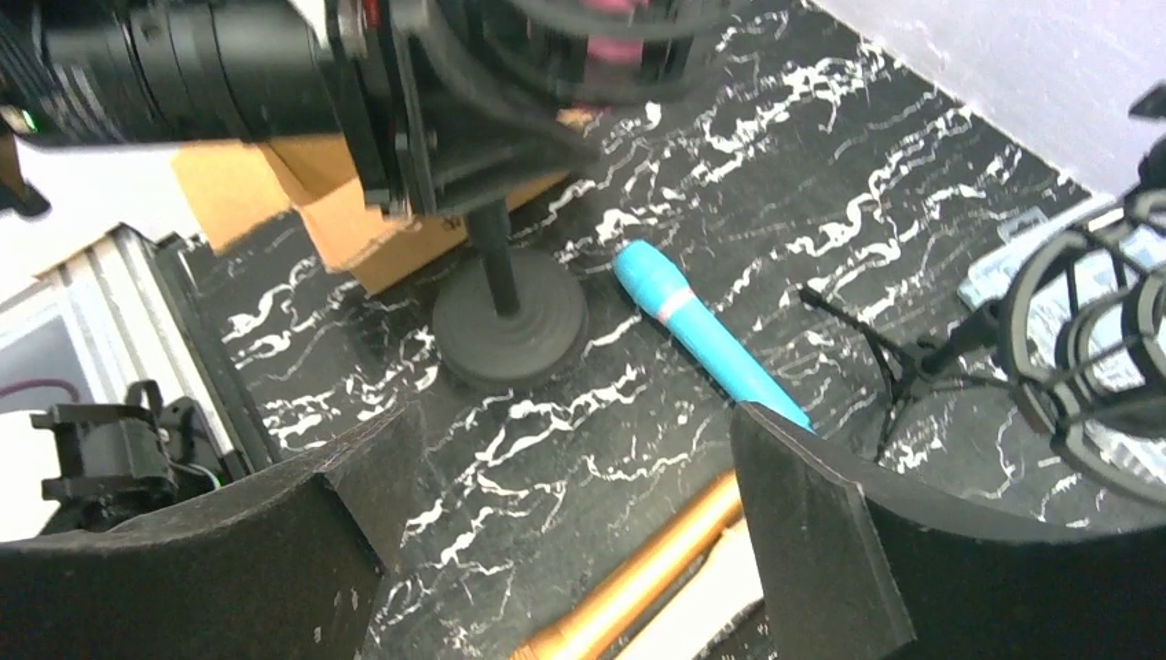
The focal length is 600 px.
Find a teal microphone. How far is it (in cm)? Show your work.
Pixel: (701, 330)
Endpoints: (696, 361), (727, 330)
Apparent size = sqrt((727 - 696)^2 + (361 - 330)^2) = 44 px
Actual size ≈ 3.5 cm
Distance = focal length * actual size / apparent size = 600 * 3.5 / 44 = 47.7 cm
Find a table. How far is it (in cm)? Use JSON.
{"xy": [825, 138], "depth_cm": 57.6}
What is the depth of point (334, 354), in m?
0.53
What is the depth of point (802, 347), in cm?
49.3
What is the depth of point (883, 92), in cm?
59.2
